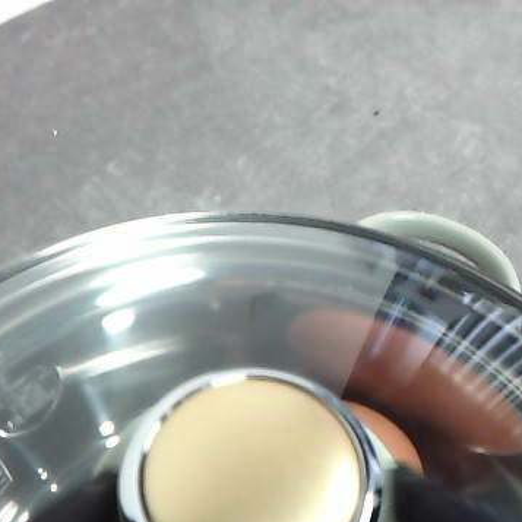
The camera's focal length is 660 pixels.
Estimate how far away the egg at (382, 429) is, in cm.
22.5
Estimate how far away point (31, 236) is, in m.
0.40
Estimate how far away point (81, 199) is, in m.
0.42
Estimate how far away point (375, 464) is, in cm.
11.6
